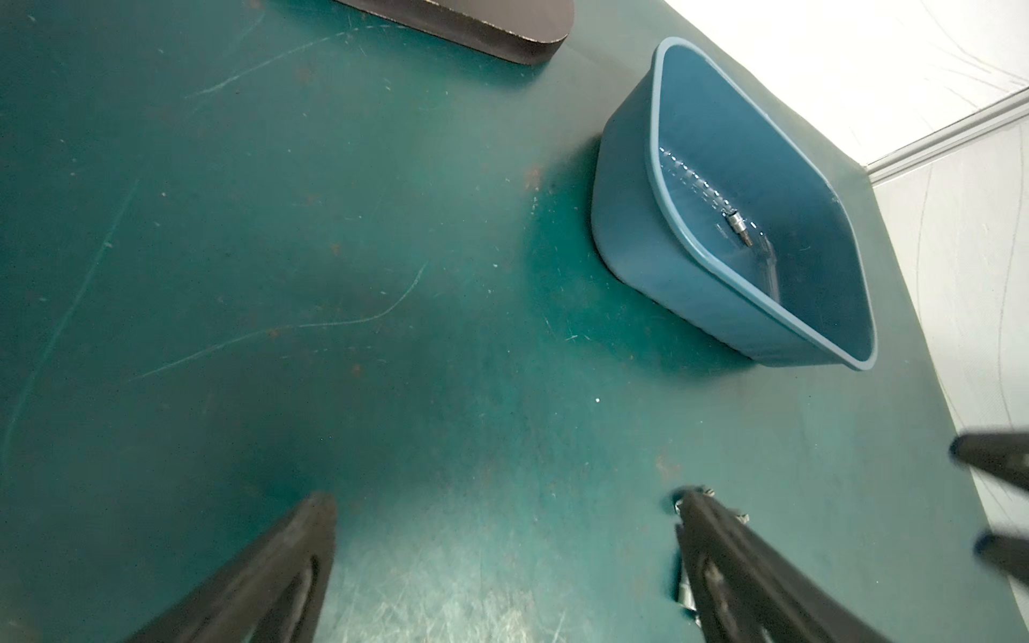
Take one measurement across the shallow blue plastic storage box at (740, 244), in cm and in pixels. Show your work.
Physical span ≈ 23.1 cm
Endpoints: (612, 116), (865, 369)
Span in the image = sqrt((865 - 612)^2 + (369 - 116)^2) = 358 px
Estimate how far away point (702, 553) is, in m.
0.086
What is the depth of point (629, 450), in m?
0.206
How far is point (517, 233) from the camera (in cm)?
20.6
